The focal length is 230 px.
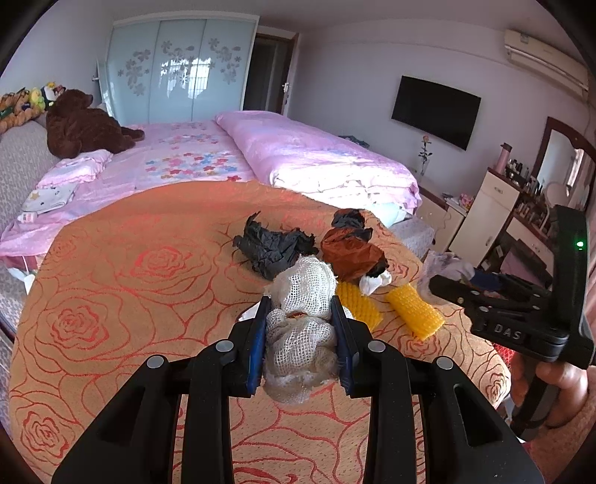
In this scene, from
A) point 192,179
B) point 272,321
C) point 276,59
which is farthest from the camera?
point 276,59

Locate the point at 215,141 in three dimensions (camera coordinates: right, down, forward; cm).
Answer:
(-49.6, -64.1, 121.9)

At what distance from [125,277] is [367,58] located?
317.4 centimetres

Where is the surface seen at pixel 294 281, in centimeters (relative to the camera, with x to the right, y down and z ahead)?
(-0.2, 1.6, 10.7)

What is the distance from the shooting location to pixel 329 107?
2884mm

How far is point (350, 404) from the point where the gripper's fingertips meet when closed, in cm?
11.1

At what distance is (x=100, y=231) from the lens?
0.248m

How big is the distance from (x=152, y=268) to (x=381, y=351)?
0.254 m

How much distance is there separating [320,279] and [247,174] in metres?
0.829

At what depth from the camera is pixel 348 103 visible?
254.3 cm

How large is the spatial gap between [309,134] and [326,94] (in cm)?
235.9

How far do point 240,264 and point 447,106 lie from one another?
220.9 cm

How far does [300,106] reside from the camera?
3.484 metres

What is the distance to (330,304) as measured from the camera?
0.354ft

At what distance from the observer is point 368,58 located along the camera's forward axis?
6.569 ft

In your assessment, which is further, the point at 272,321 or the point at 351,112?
the point at 351,112

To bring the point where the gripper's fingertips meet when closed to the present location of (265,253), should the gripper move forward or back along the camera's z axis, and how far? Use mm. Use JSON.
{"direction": "forward", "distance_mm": 96}

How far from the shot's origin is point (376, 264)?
236 mm

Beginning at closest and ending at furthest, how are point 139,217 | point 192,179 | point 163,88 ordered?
1. point 139,217
2. point 192,179
3. point 163,88

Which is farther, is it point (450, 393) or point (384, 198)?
point (384, 198)

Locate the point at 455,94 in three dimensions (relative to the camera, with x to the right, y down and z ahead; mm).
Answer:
(1364, -1337, 1307)

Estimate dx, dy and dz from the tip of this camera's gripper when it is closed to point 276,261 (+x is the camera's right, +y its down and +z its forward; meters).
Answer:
(-0.022, -0.021, 0.099)

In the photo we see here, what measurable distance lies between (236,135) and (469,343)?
1.271m

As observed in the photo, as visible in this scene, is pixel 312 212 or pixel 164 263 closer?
pixel 164 263

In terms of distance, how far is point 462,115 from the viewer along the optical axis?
1.339 meters

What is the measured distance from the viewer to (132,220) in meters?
0.289

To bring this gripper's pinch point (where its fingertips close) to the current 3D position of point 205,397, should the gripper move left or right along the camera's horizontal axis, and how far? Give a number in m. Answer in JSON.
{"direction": "left", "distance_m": 0.025}
